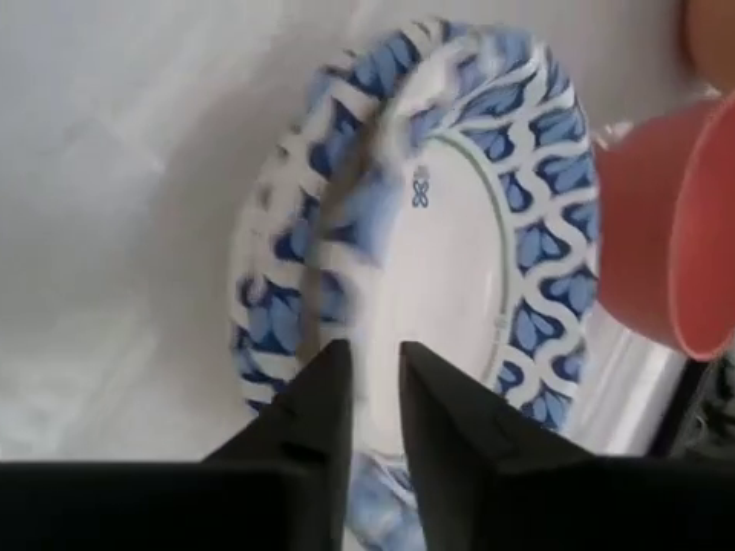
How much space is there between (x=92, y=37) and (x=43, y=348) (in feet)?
0.302

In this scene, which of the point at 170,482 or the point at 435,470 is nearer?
the point at 170,482

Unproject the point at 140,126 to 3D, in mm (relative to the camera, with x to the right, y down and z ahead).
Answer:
(-71, -47, 148)

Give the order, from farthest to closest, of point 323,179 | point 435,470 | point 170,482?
1. point 323,179
2. point 435,470
3. point 170,482

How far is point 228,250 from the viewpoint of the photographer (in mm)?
172

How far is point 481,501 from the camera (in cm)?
6.2

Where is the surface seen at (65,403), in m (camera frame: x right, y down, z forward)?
(-0.091, 0.039, 0.141)

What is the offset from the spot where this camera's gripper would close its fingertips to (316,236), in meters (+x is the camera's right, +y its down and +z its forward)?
(-0.013, -0.028, 0.003)

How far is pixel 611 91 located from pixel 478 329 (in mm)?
205

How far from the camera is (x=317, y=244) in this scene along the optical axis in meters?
0.112

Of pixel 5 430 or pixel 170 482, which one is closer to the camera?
pixel 170 482

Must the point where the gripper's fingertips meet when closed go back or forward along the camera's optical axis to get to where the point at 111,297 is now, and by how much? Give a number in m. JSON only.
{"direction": "forward", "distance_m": 0.037}

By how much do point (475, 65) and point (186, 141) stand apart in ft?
0.306

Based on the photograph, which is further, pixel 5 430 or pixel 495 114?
pixel 495 114

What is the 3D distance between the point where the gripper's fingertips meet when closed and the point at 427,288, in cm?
12.9

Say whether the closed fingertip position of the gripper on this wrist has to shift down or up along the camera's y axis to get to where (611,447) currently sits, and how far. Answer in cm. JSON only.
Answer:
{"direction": "down", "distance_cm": 12.1}

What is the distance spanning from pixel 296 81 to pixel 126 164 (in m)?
0.072

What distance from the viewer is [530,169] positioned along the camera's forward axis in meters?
0.234

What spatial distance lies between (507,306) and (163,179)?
0.180m

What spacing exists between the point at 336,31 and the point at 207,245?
10.0 centimetres

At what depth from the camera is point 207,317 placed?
0.169 m

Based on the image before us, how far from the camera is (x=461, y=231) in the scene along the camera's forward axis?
24.6 cm

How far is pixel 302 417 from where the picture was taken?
67 mm

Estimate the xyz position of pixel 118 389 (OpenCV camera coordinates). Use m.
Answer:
(-0.080, 0.037, 0.151)

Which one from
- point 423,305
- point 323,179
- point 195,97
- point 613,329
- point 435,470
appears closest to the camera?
point 435,470

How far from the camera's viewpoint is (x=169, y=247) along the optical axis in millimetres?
158

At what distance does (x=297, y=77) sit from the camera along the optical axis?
0.604 ft
